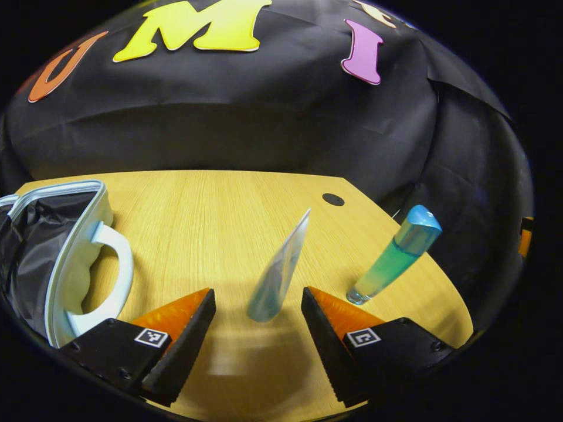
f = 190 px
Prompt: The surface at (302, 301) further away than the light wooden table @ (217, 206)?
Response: No.

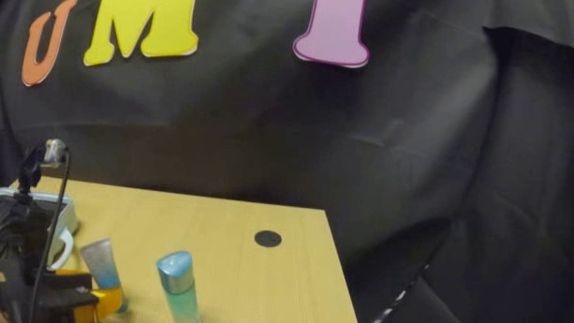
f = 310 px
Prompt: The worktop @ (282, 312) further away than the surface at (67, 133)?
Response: No.

